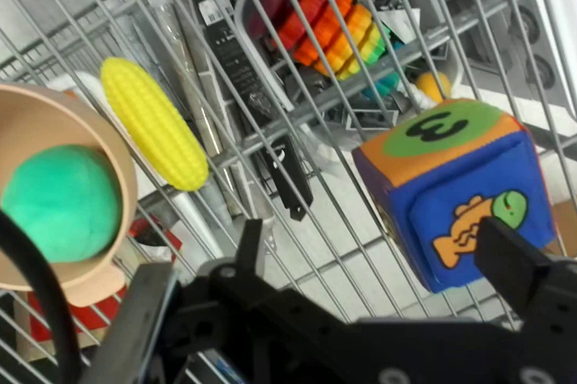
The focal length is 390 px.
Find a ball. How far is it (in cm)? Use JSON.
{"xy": [62, 202], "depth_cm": 20.6}
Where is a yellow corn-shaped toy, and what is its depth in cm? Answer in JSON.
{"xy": [154, 124], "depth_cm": 23.0}
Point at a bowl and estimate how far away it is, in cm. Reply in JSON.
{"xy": [80, 120], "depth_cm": 19.9}
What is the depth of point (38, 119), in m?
0.235
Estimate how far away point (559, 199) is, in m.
1.147
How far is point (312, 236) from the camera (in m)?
1.057
